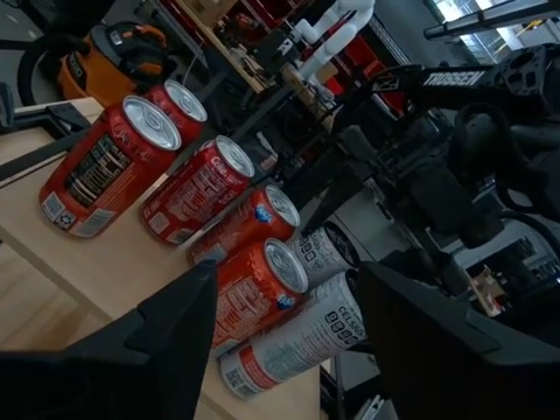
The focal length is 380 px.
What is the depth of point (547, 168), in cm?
26.4
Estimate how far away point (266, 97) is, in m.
2.702
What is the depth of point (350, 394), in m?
0.704
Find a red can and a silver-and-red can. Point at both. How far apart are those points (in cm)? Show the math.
Red can: at (261, 278), depth ≈ 29.9 cm
Silver-and-red can: at (168, 95), depth ≈ 35.9 cm
Gap across the image ≈ 18.6 cm
Depth gap = 35.9 - 29.9 = 6.0 cm
Total distance = √(gap across the image² + depth gap²) = √(18.6² + 6.0²) = 19.5 cm
